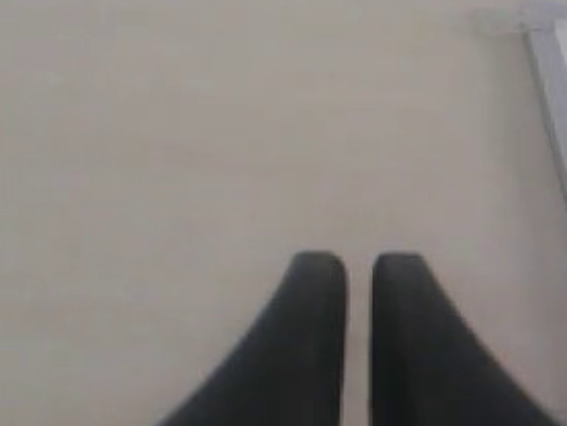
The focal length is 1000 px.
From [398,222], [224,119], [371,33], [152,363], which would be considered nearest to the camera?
[152,363]

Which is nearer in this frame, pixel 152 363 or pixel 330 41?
pixel 152 363

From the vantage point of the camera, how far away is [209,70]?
474 mm

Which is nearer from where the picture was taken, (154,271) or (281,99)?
(154,271)

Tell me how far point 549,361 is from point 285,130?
0.16 metres

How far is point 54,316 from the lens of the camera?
1.193 feet

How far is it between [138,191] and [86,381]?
0.09 metres

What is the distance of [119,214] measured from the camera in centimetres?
40.0

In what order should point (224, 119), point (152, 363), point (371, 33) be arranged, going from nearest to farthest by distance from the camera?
point (152, 363), point (224, 119), point (371, 33)

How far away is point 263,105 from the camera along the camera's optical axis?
0.45 metres

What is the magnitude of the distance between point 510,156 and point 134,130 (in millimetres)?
161

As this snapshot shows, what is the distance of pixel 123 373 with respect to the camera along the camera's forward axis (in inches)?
13.56

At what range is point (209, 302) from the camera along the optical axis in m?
0.36

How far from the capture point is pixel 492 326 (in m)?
0.35

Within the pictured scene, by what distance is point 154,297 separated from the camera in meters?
0.37

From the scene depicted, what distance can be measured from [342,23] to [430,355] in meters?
0.43

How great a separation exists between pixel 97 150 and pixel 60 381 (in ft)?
0.38

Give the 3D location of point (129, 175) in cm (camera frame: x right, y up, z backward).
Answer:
(-6.2, 1.6, -41.7)

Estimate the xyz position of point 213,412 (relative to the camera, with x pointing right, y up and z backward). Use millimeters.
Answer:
(-5, -15, -82)

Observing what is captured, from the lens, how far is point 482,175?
41.1 centimetres

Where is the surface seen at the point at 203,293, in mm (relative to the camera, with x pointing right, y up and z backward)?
(-28, -28, -368)

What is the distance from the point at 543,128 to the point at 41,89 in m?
0.23

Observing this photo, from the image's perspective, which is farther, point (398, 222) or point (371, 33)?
point (371, 33)
